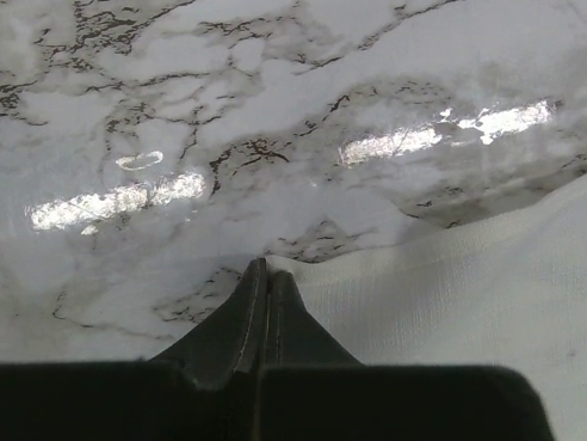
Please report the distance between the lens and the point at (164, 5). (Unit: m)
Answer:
0.137 m.
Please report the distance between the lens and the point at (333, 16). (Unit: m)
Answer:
0.142 m.
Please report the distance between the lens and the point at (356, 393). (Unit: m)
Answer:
0.032 m.
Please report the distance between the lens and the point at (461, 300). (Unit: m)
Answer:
0.161 m.
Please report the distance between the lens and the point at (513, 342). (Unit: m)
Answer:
0.166 m.
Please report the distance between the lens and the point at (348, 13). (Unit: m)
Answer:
0.142 m.
